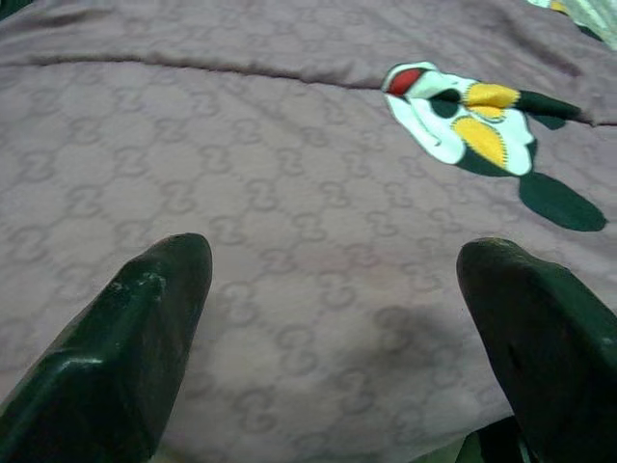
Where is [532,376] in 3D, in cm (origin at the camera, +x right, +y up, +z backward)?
(4.0, -2.6, -7.0)

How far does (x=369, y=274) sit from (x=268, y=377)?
0.055 metres

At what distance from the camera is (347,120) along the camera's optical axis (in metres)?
0.208

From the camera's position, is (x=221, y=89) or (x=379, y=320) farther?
(x=221, y=89)

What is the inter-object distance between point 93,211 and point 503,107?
0.809ft

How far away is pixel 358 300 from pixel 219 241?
0.187ft

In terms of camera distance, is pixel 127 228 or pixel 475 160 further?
pixel 475 160

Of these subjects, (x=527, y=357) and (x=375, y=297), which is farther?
(x=375, y=297)

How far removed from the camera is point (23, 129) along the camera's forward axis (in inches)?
6.30

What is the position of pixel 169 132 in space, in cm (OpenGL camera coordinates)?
(-6.3, 4.3, -17.1)

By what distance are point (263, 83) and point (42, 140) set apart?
0.104 meters

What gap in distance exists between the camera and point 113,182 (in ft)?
0.502

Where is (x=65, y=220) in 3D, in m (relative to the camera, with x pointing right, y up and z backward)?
(-0.089, 0.003, -0.140)

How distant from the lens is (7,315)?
119 mm

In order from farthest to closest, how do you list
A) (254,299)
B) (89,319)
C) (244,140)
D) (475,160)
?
(475,160), (244,140), (254,299), (89,319)

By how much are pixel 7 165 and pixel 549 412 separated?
0.612 feet

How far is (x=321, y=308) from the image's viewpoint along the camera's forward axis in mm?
134

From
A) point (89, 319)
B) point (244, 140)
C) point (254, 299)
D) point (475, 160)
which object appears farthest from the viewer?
point (475, 160)

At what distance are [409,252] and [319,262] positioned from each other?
4.1 cm

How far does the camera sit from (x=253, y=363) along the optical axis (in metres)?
0.118

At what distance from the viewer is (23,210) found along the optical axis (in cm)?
13.9

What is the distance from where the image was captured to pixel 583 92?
1.029ft

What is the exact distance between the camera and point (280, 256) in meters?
0.149
